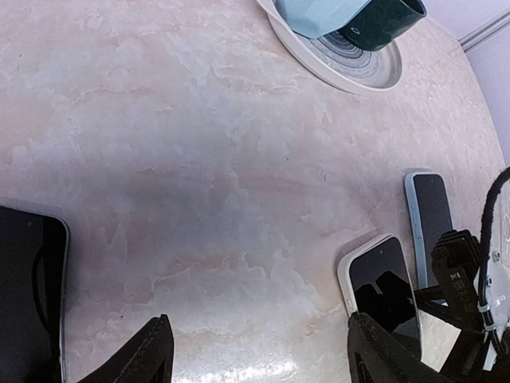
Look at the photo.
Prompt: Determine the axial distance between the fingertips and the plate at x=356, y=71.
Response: around 24.1 centimetres

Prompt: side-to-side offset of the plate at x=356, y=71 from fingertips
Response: right by 11.0 centimetres

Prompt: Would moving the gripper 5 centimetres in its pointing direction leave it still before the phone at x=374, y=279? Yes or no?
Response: yes

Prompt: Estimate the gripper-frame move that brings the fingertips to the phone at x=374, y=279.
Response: right by 9.9 centimetres, then down by 7.3 centimetres, then forward by 9.7 centimetres

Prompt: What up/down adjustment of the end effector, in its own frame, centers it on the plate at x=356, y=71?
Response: up by 8.4 centimetres

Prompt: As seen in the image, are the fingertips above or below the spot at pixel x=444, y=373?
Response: above

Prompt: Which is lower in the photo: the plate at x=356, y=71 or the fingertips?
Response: the fingertips

